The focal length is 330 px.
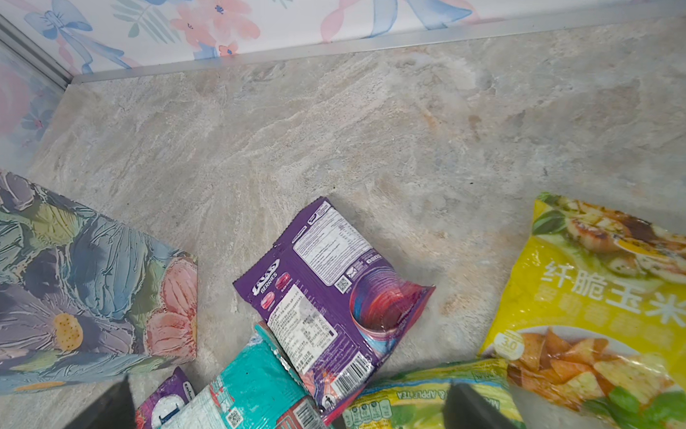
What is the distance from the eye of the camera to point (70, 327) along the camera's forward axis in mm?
209

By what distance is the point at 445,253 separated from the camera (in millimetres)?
323

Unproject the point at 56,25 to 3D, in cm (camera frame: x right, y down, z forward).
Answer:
(-51.0, -31.8, 50.8)

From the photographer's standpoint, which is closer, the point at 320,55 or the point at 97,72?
the point at 320,55

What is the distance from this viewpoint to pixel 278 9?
44.2cm

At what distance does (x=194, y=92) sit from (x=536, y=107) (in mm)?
447

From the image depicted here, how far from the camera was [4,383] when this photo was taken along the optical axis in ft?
0.62

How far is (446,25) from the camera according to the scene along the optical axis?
43.3 centimetres

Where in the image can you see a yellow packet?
(622, 326)

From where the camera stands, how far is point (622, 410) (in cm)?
24.1

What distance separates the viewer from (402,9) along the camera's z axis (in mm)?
427

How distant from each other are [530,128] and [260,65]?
349 millimetres

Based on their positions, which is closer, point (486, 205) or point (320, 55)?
point (486, 205)

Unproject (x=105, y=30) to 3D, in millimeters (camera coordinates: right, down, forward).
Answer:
(-412, -299, 507)

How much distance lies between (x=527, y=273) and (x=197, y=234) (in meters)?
0.34

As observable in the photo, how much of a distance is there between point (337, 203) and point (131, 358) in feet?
0.79

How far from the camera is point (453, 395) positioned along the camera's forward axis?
0.323 ft

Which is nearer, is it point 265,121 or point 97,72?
point 265,121
